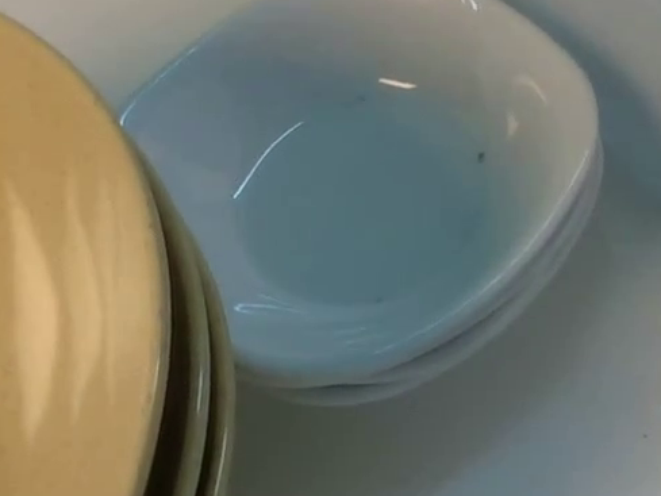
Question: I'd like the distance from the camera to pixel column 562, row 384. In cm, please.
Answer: 32.8 cm

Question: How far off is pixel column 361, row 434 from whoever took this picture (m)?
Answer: 0.336 m

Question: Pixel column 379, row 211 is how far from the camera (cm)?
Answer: 34.9 cm

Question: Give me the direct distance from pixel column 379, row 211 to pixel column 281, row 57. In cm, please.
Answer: 5.7 cm

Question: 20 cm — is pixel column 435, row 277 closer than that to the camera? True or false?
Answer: false

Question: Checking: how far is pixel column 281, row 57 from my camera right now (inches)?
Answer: 14.5 in

